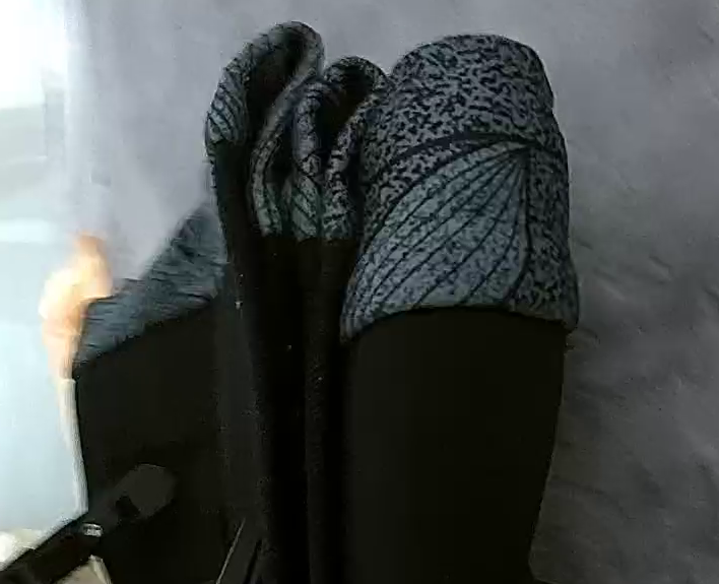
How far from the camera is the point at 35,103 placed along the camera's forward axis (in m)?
1.61

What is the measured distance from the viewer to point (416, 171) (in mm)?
101

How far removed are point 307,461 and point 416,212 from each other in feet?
0.14

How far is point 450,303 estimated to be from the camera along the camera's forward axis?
90mm

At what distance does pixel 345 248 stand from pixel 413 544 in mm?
49

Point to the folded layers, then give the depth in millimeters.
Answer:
(441, 458), 87 millimeters

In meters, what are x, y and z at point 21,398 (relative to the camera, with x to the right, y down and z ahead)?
(-0.894, 0.256, 1.454)

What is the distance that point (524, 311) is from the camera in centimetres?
9.1

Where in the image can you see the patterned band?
(461, 214)

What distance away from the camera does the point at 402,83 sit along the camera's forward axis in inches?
4.31

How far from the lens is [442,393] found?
89mm

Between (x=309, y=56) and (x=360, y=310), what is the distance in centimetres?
5.8

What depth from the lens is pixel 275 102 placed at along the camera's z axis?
0.12 m

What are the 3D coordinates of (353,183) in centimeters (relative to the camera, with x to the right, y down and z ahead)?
(-0.1, -1.9, 10.7)

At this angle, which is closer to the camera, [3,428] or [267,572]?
[267,572]

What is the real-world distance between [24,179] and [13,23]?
54.2 centimetres

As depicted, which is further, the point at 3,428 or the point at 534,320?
the point at 3,428

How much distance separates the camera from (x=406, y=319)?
9.2 centimetres
